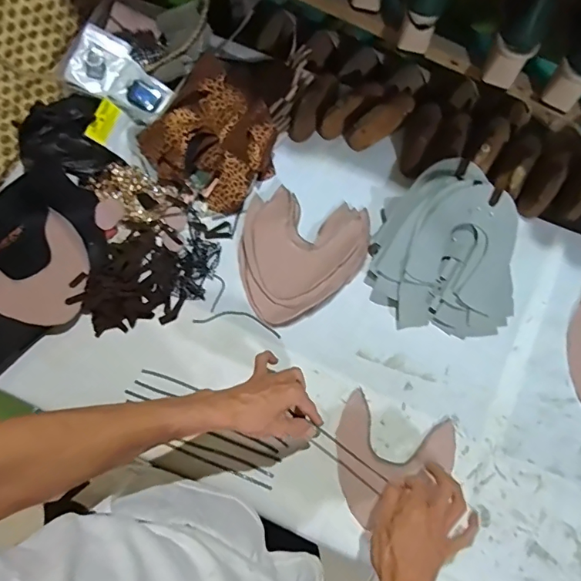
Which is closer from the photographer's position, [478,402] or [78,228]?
[478,402]

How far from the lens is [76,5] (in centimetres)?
81.5

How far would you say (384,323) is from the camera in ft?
2.253

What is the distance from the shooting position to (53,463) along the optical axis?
0.375 m

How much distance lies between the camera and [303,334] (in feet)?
2.255

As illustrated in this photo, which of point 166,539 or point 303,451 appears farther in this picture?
point 303,451

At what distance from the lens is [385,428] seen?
64.6cm

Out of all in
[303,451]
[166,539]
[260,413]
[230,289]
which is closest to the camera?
[166,539]

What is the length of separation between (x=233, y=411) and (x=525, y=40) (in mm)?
608

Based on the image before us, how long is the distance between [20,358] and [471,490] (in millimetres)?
671

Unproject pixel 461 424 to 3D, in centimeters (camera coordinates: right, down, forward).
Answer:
(24.5, 19.2, 64.7)

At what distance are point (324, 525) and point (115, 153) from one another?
24.31 inches

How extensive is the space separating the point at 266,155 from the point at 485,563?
0.662 metres

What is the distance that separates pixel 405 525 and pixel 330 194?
1.610 ft

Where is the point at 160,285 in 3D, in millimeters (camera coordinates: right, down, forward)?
(-199, -7, 708)

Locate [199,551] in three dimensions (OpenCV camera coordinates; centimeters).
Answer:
(-7.8, 22.5, 39.4)

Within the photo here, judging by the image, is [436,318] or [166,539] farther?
[436,318]

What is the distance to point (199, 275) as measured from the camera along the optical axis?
716 millimetres

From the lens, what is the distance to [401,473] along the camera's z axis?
61.7 cm

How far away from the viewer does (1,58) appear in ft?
2.491

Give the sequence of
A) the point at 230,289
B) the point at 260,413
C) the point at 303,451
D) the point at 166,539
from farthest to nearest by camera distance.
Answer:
the point at 230,289, the point at 303,451, the point at 260,413, the point at 166,539

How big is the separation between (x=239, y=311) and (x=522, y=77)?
54.6cm

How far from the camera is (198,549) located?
397 millimetres
